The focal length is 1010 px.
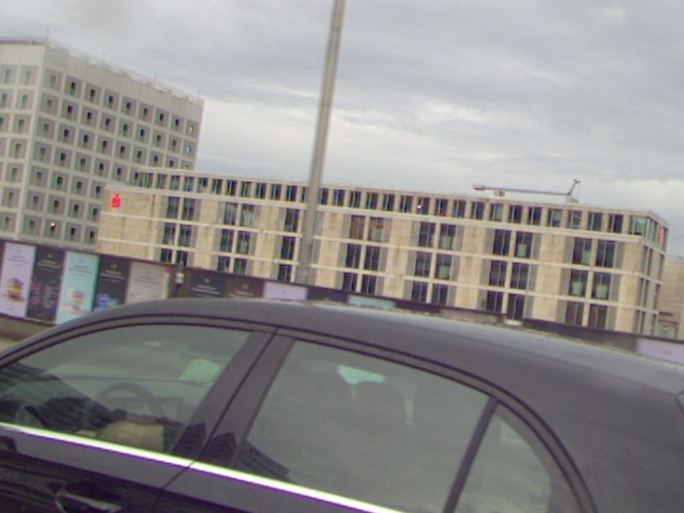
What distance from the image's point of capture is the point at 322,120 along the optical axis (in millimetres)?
11087

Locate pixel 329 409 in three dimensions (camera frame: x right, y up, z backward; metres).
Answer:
(-0.04, -0.59, -4.05)

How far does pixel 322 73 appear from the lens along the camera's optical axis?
11.0 m

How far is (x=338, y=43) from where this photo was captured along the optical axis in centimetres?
1114

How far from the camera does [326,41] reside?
11.0 metres

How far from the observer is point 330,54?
11100 millimetres

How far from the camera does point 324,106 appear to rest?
36.4 feet

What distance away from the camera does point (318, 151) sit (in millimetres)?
11077

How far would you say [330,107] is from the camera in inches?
438

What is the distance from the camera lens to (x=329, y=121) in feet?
36.7
